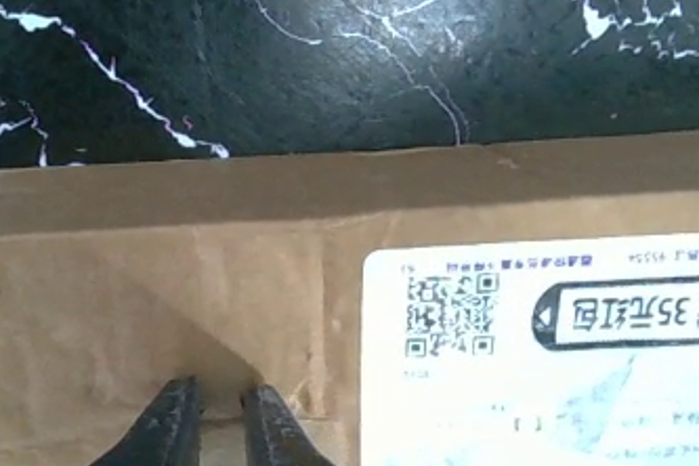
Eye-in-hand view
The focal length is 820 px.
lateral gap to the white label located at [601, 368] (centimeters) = 6.8 to the right
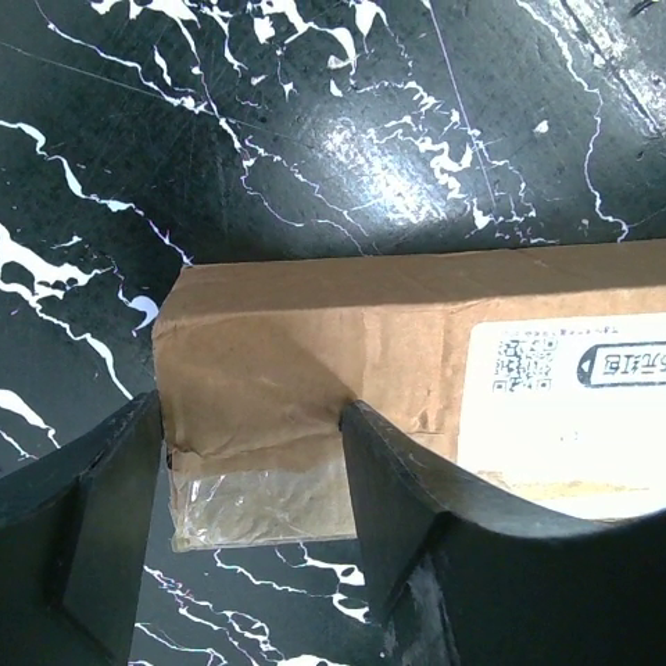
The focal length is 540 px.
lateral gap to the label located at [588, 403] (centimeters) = 9.1 to the right
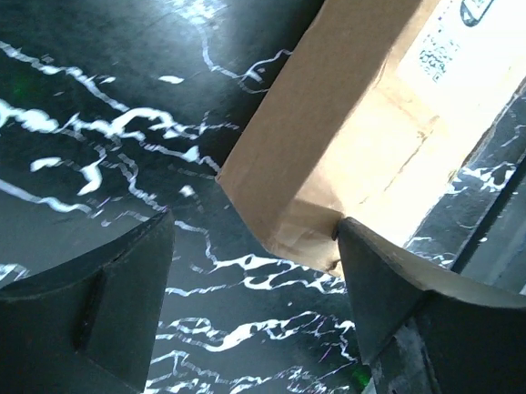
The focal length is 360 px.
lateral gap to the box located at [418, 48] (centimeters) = 5.8 to the right
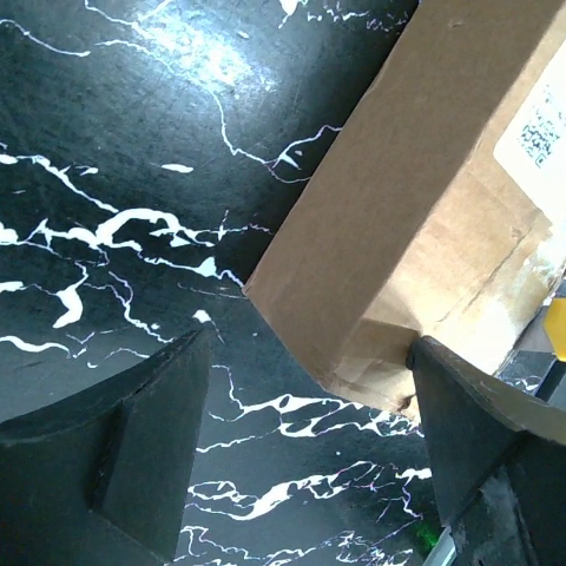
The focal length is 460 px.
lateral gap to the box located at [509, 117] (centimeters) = 5.3 to the right
